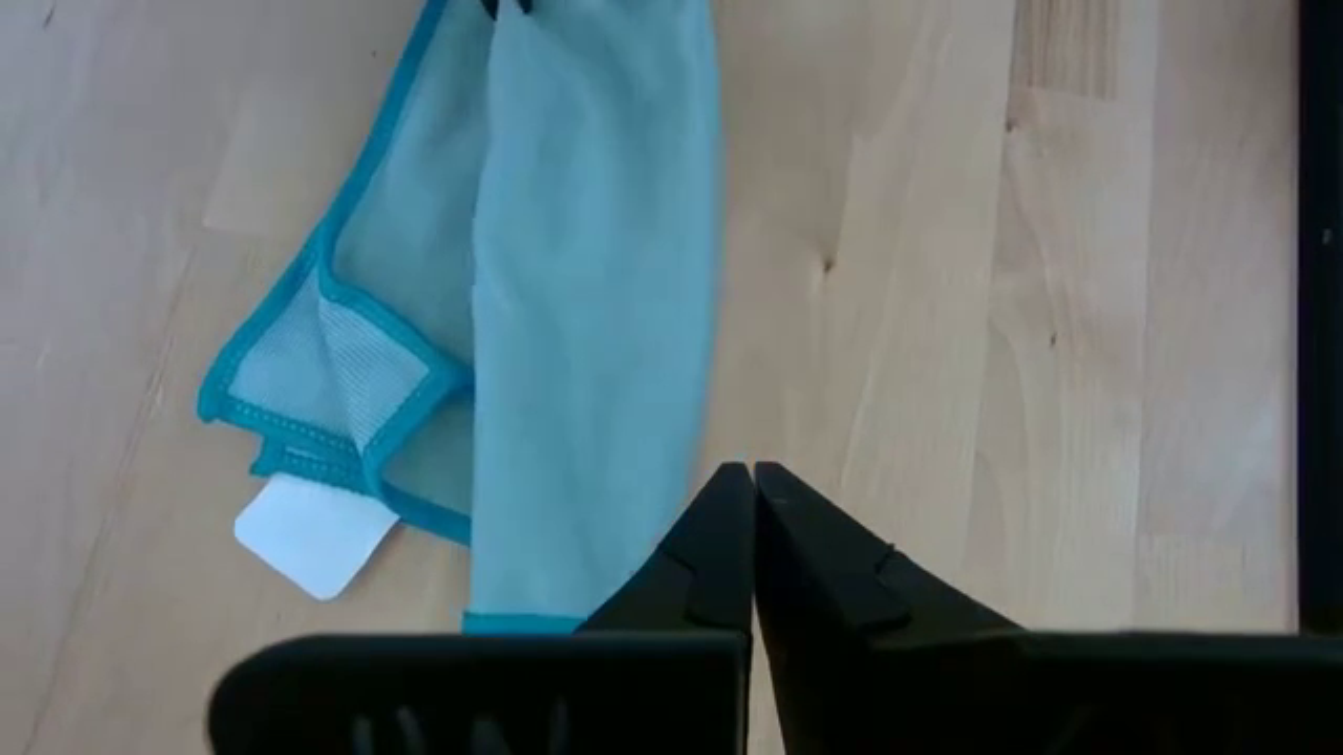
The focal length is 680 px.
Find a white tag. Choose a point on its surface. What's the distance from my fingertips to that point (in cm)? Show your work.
Where the fingertips would meet: at (740, 502), depth ≈ 11.0 cm
White tag: at (311, 533), depth ≈ 18.5 cm
Ahead = object depth - fingertip depth = 18.5 - 11.0 = 7.5 cm
Right of the fingertips ≈ -11.0 cm
Down from the fingertips ≈ 2.2 cm
Total distance = sqrt(ahead^2 + right^2 + down^2) = sqrt(7.5^2 + (-11.0)^2 + 2.2^2) = 13.5 cm
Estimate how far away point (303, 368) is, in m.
0.183
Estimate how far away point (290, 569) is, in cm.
18.3
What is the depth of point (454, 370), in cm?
18.4
